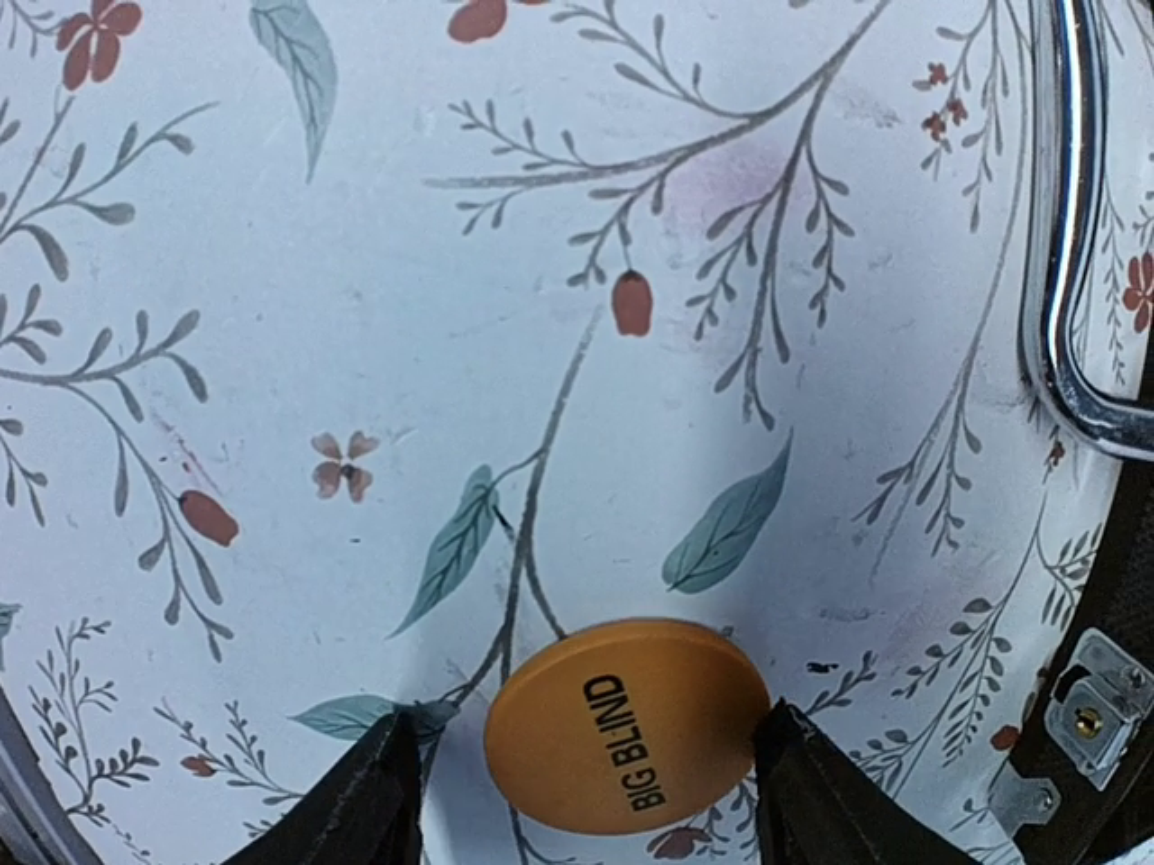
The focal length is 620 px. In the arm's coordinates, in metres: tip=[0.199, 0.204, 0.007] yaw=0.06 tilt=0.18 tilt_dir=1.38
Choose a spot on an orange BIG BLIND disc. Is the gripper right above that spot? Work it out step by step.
Orange BIG BLIND disc: pixel (619, 734)
Where the gripper would land: (588, 743)
Gap right in the image ≈ 0.005 m
Gap up in the image ≈ 0.003 m
Image right, in the arm's axes = (cos(yaw), sin(yaw)) = (cos(0.06), sin(0.06)) = (0.998, 0.060)
Image up, in the arm's axes = (-sin(yaw), cos(yaw)) = (-0.060, 0.998)
Move = gap right × image right + gap up × image up = 0.005 × (0.998, 0.060) + 0.003 × (-0.060, 0.998) = (0.005, 0.003) m
New position = tip + move = (0.199, 0.204) + (0.005, 0.003) = (0.204, 0.207) m
Distance to move = √(0.005² + 0.003²) = 0.006 m
Lined up (within 0.02 m)? 0.006 < 0.02, so yes
